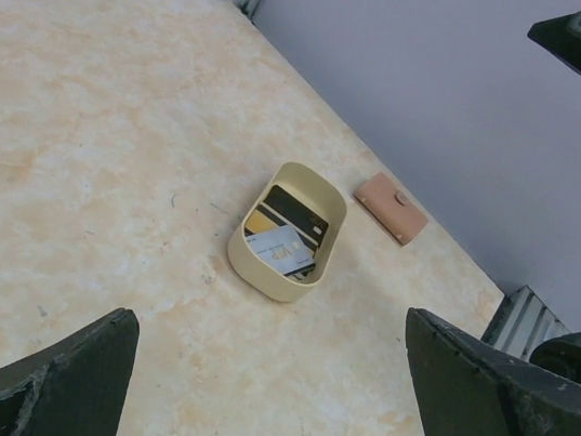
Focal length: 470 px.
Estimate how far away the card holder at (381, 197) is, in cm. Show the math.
Physical span ≈ 10.4 cm
Opposite edges: (366, 182), (417, 234)
Span in the image = √((417 − 366)² + (234 − 182)²) = 73 px
Distance from the camera = focal length × physical span / span in the image = 470 × 10.4 / 73 = 67.0 cm
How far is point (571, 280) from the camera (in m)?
0.746
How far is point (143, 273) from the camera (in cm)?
43.1
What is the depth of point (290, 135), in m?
0.689
